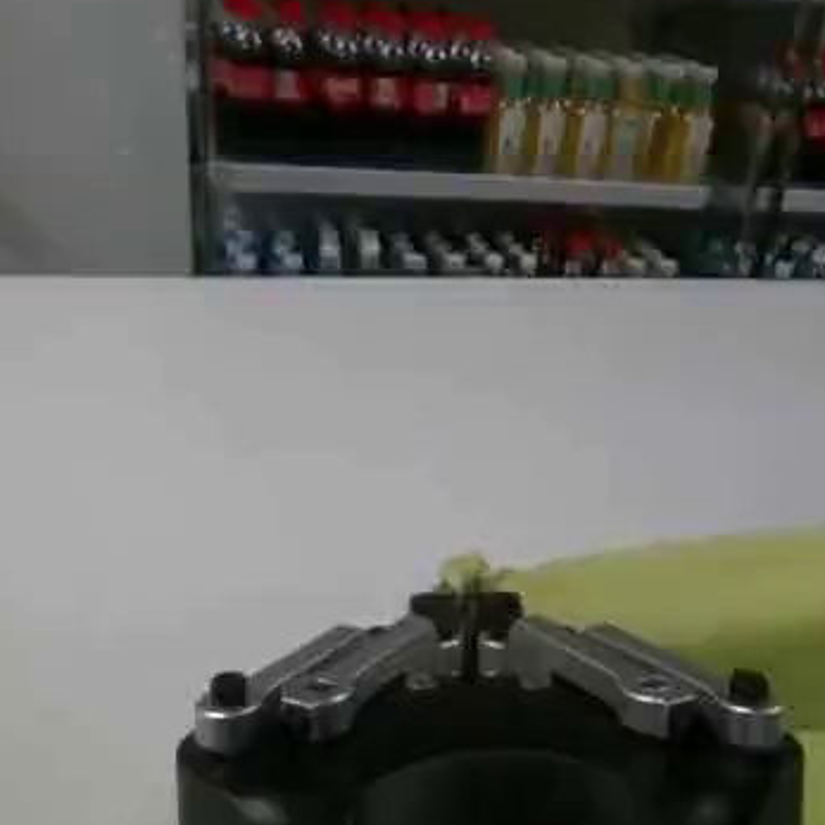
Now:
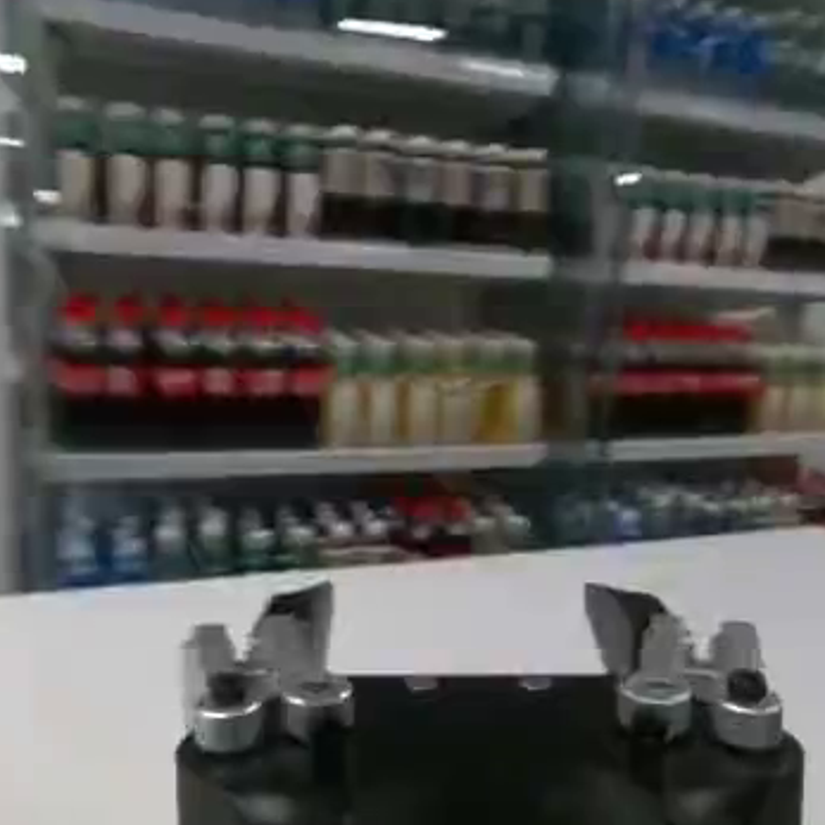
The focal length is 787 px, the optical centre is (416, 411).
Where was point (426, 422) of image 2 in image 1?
[592, 153]
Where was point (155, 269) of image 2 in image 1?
out of view
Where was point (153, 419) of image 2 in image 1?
[320, 131]
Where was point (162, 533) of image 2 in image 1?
[323, 250]
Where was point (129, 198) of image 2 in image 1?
out of view
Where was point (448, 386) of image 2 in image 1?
[618, 115]
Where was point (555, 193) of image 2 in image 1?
out of view
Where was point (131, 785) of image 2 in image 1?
[482, 436]
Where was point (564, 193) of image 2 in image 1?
out of view
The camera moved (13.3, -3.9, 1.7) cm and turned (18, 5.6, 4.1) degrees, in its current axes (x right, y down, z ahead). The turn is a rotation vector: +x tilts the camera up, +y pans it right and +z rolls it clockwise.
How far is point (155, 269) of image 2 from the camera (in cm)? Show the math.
In image 1: out of view, so can't triangulate
Depth by eye ≈ 155.3 cm
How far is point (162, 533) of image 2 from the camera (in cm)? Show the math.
In image 1: (323, 250)
Lens distortion: small
Corrected for the turn = (323, 250) rotated by (-18, -5.6, -4.1) degrees = (243, 509)
Shift in x = 243 − 162 = 81 px
Pixels from centre = 243 − 416 = -173 px
Depth = (focal length × move right − pixels from centre × move ahead) ÷ shift = (787 × 13.3 − (-173) × 1.7) ÷ 81 = (10467.1 − (-294.1)) ÷ 81 = 10761.2 ÷ 81 = 132.9 cm
